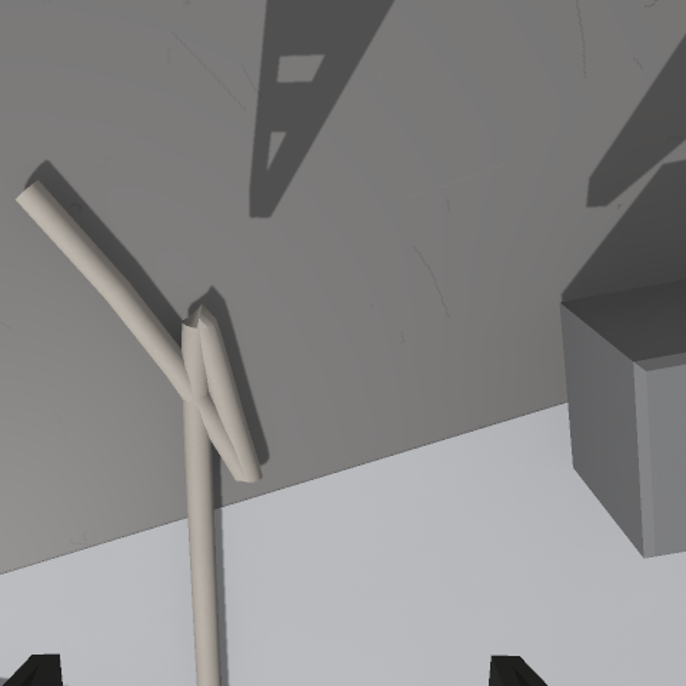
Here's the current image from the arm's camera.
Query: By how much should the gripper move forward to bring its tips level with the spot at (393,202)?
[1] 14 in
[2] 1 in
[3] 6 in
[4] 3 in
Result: 4
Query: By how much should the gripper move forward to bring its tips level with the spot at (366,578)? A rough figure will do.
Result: 3 in
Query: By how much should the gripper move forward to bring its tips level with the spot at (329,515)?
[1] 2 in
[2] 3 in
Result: 2
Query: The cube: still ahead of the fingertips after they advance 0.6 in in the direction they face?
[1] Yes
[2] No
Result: 1
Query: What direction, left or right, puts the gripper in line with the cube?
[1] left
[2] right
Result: 2
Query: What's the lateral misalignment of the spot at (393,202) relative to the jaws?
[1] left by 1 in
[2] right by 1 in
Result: 2
